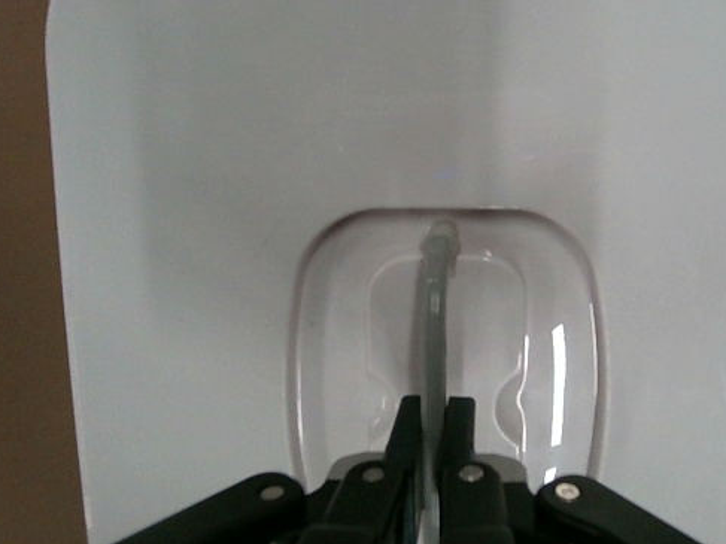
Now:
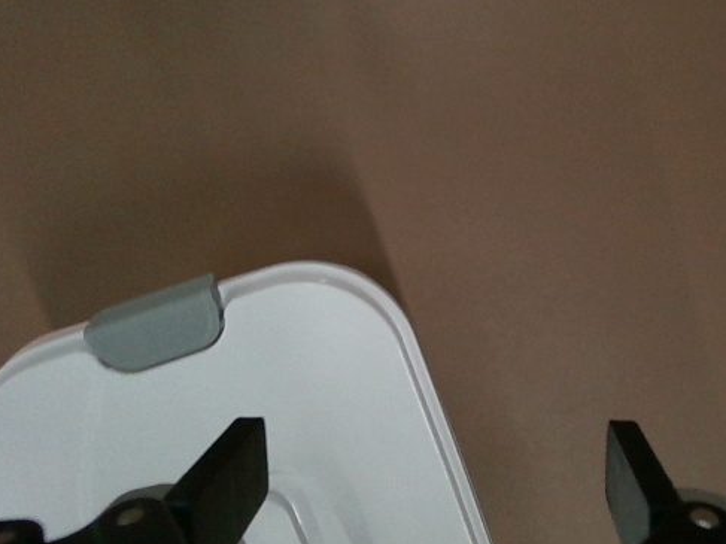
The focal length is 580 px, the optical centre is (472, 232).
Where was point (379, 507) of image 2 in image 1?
[677, 342]
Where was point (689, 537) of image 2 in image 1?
on the gripper
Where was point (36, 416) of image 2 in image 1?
out of view
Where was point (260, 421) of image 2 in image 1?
on the gripper
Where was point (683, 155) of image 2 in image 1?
out of view
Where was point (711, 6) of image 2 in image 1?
out of view
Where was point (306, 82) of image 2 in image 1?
out of view
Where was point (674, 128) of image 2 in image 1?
out of view
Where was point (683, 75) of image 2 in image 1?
out of view
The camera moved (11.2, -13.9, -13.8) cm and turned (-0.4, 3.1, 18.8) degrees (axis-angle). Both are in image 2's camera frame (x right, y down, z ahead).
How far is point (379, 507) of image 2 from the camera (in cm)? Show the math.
In image 1: (677, 342)
Lens distortion: small
With the camera's turn undone = (677, 342) rotated by (0.4, -3.1, -18.8) degrees = (666, 270)
Disparity in x = 666 − 379 = 287 px
Pixels from centre = 666 − 472 = 194 px
Depth = (focal length × move right − pixels from centre × move ahead) ÷ disparity = (580 × 11.2 − 194 × (-13.8)) ÷ 287 = (6496 − (-2677.2)) ÷ 287 = 9173.2 ÷ 287 = 32.0 cm
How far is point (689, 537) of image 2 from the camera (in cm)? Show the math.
In image 1: it moves with the camera, so can't triangulate
Depth ≈ 9.9 cm
